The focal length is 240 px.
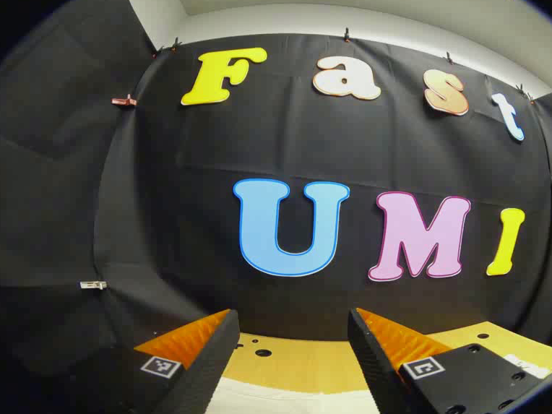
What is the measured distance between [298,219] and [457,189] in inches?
22.08

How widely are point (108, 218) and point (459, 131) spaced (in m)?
1.370

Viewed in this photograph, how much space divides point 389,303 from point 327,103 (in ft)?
2.503

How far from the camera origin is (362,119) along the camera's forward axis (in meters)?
0.667

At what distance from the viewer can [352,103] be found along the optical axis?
2.221 ft

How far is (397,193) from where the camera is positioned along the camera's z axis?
2.019 ft

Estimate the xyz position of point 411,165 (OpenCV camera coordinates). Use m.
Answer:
(0.424, -0.152, 0.629)

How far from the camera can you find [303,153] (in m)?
0.670

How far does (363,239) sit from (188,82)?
3.100 feet

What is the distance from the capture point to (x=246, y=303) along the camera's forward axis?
27.58 inches

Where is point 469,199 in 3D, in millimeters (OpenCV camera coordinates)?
(668, -33, 599)

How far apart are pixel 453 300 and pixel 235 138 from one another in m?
0.992

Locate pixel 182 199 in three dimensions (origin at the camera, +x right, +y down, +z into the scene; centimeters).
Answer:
(-31.0, -2.7, 72.1)

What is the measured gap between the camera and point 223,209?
0.692 m

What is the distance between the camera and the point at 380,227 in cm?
62.5

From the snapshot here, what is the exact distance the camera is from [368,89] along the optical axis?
69.5 centimetres

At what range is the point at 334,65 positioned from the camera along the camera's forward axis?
724 millimetres

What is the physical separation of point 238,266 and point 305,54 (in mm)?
935
